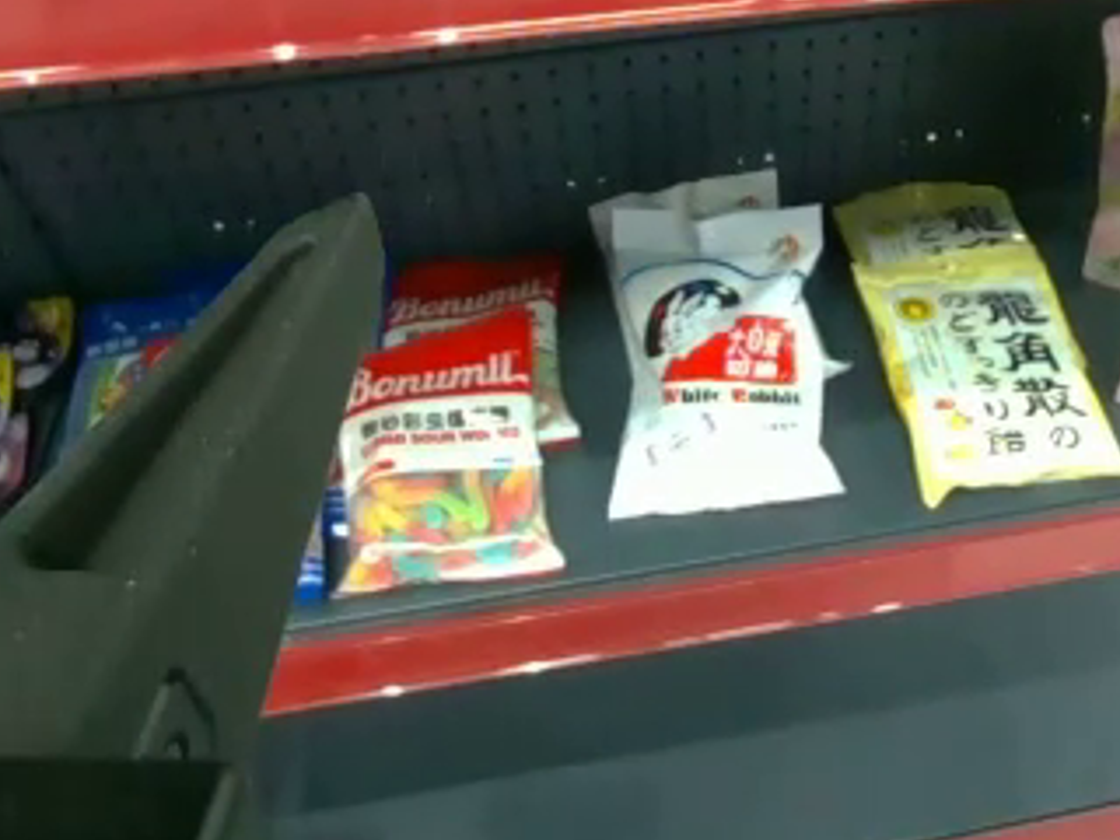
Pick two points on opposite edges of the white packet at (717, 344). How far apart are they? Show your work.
True size: about 19.8 cm
Edge pixels: (711, 217), (726, 507)
Size in the image = sqrt((726 - 711)^2 + (507 - 217)^2) = 290 px
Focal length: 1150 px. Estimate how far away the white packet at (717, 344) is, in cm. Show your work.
Distance from the camera = focal length * true size / size in the image = 1150 * 19.8 / 290 = 78.5 cm
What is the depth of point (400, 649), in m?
0.656
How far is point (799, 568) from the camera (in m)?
0.686
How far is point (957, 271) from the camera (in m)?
0.842
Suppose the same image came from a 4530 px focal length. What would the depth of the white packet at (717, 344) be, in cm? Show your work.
Distance from the camera = focal length * true size / size in the image = 4530 * 19.8 / 290 = 309.3 cm
